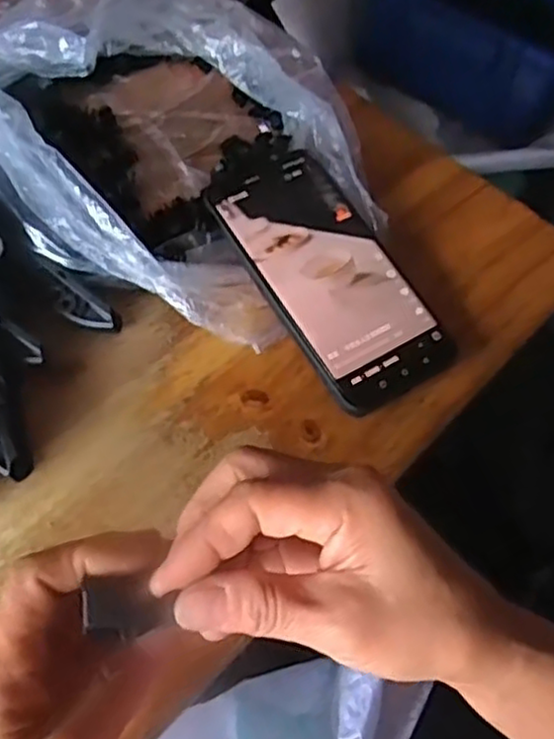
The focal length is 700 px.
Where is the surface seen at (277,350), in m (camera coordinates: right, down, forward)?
(0.000, -0.011, 0.399)

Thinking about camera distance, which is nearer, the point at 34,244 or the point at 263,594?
the point at 263,594

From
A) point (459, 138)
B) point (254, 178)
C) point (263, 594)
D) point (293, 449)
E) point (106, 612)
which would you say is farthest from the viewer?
point (459, 138)

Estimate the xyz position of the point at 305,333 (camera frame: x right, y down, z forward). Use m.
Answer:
(0.016, -0.019, 0.385)

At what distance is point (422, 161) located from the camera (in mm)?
488

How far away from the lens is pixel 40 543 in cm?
33.7

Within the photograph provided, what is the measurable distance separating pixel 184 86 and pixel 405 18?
46.1 centimetres

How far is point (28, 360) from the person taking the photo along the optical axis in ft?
1.208

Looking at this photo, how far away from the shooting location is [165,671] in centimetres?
30.5

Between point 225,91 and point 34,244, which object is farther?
point 225,91

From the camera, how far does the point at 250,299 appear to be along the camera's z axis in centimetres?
40.6

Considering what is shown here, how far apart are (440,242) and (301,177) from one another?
0.097 meters

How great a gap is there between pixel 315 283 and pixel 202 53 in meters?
0.209

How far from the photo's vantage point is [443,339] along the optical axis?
400 mm

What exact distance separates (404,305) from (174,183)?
17.0cm

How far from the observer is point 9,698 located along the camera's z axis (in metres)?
0.219

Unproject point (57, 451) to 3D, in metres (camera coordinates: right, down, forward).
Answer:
(-0.112, 0.042, 0.361)

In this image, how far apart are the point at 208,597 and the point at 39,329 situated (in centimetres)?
20.7

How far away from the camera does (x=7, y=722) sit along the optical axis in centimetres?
21.5

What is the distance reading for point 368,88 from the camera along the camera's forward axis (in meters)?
0.923

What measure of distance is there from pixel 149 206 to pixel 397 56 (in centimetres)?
57.3

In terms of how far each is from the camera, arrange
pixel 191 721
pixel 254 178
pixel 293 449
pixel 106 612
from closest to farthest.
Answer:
pixel 106 612 → pixel 293 449 → pixel 254 178 → pixel 191 721

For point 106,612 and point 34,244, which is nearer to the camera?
point 106,612
